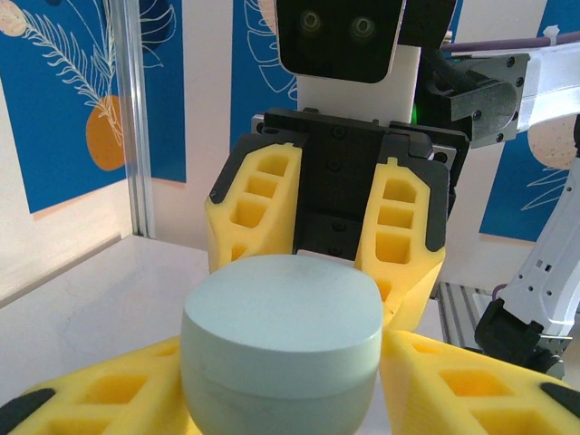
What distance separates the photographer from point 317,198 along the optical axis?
16.4cm

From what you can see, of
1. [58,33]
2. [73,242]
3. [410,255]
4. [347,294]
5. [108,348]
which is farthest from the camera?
[73,242]

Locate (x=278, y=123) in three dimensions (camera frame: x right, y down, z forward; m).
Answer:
(-0.005, -0.039, 0.151)

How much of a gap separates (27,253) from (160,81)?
0.437m

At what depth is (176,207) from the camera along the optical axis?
2.910 ft

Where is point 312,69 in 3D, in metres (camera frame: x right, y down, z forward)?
(0.008, -0.055, 0.134)

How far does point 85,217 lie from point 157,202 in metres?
0.182

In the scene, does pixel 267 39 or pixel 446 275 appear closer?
pixel 267 39

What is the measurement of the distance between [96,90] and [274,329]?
2.671 ft

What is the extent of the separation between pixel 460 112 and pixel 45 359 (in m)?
0.580

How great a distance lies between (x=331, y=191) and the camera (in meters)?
0.161

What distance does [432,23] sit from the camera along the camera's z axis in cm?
11.8

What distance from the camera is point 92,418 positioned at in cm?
5.3

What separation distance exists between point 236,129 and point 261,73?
0.127 m

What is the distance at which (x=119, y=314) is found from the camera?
0.585m

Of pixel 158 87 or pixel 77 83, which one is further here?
pixel 158 87

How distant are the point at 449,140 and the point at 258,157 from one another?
0.082 metres

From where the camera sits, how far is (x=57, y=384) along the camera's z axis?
6.1 centimetres

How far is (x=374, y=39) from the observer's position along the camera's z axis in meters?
0.119

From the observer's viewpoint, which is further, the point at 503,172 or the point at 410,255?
the point at 503,172

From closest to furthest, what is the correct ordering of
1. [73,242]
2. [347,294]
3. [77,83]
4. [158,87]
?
[347,294]
[77,83]
[73,242]
[158,87]

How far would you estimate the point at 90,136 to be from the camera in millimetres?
724

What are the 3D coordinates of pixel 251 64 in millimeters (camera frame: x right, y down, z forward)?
(-80, -307, 722)
